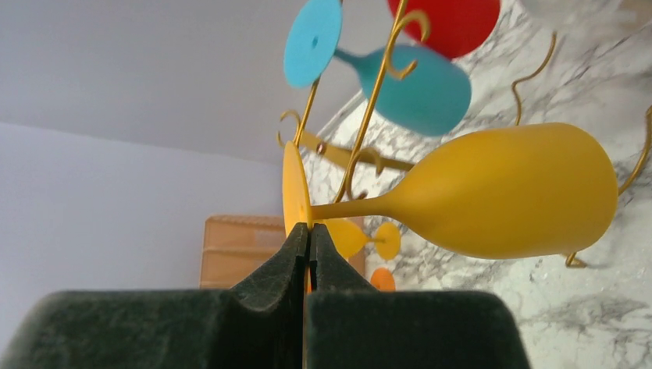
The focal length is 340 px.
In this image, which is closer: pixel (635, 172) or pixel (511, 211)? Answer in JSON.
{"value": "pixel (511, 211)"}

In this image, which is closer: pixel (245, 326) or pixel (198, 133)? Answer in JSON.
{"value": "pixel (245, 326)"}

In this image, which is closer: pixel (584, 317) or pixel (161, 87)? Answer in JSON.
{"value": "pixel (584, 317)"}

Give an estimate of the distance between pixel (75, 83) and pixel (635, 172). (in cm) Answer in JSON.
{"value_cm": 97.7}

